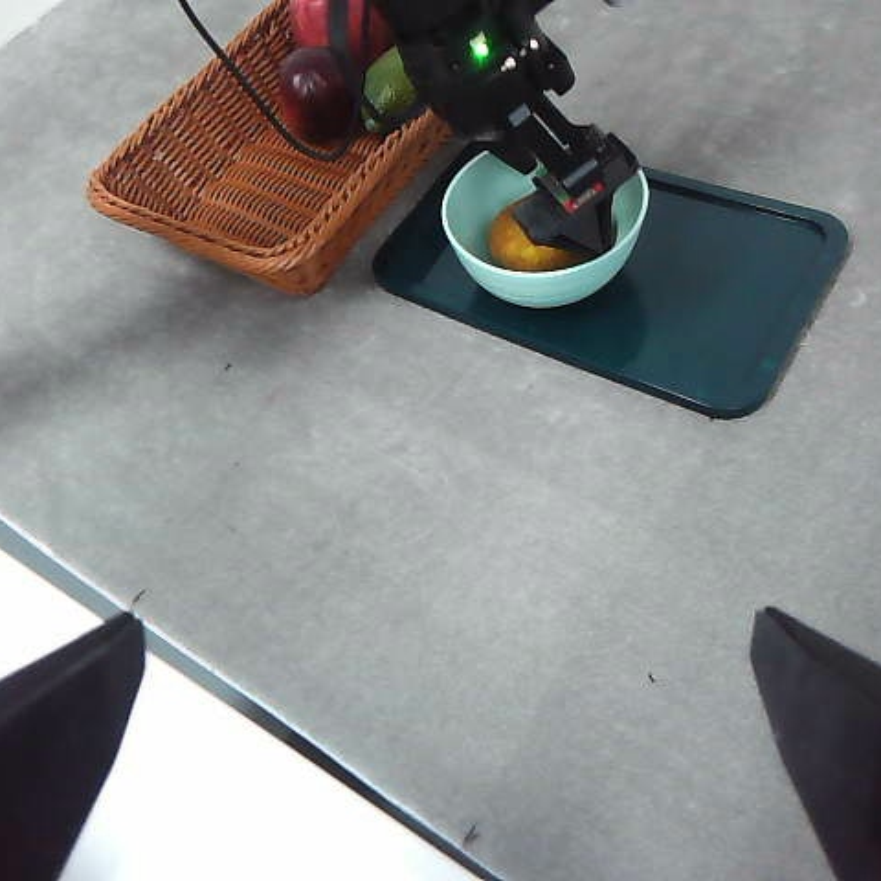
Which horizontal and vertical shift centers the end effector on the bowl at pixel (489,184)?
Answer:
You'd go 2.6 centimeters right and 3.3 centimeters up.
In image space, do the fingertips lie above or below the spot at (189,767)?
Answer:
In the 2D image, the fingertips are above the spot at (189,767).
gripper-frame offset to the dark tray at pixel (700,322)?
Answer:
Go 14.9 centimeters right, 4.2 centimeters down and 37.8 centimeters forward.
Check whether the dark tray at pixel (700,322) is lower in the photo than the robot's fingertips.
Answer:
No.
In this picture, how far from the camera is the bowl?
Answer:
It's 51.8 centimeters away.
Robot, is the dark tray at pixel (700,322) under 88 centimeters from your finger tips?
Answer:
Yes
